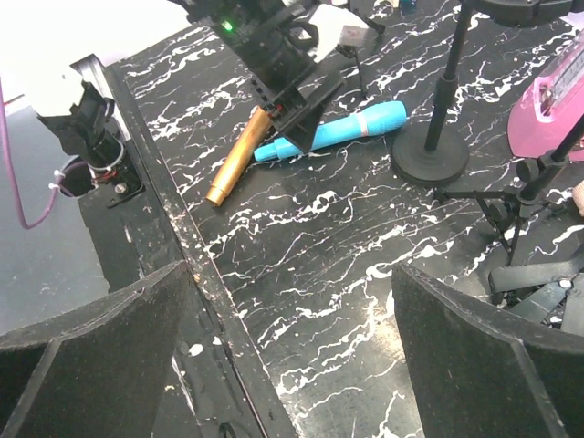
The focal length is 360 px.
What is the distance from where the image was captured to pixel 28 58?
1.412 ft

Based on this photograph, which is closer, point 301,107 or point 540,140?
point 301,107

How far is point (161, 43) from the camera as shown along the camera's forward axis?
29.75 inches

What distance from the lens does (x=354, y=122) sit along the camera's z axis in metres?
0.53

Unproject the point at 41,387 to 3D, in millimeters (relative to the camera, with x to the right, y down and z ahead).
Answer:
(-45, 29, 63)

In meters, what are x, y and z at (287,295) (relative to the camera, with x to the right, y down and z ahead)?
(-0.006, 0.095, 0.470)

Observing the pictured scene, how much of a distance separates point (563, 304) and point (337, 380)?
0.971 feet

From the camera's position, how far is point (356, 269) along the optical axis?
47.0 centimetres

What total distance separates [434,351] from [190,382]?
412mm

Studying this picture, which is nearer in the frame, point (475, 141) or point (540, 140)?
point (540, 140)

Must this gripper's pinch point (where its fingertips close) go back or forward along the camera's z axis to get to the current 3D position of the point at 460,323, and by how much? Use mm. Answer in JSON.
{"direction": "back", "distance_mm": 62}

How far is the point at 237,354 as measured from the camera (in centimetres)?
45.1

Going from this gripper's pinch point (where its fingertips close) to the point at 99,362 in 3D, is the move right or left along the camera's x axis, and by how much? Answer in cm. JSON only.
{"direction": "left", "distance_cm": 4.3}

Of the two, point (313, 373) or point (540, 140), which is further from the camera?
point (540, 140)

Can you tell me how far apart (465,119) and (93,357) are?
589mm

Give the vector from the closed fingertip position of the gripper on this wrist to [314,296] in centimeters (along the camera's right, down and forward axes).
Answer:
(3.0, 7.5, 31.5)

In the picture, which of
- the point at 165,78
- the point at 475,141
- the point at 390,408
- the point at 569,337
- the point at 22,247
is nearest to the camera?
the point at 569,337

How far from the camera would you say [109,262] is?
0.54 meters

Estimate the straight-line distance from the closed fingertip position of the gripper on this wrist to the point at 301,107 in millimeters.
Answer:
322

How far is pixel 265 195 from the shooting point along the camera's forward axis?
544 millimetres

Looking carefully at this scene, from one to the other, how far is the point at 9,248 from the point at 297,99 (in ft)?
1.75

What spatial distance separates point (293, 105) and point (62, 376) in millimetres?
406

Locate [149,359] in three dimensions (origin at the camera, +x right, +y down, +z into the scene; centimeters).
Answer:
(-4.4, 4.2, 10.9)

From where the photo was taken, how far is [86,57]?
2.516 feet

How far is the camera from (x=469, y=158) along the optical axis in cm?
50.7

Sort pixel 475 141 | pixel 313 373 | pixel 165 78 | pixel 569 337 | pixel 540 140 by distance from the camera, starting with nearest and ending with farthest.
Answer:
pixel 569 337 < pixel 313 373 < pixel 540 140 < pixel 475 141 < pixel 165 78

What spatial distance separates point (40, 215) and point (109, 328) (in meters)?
0.65
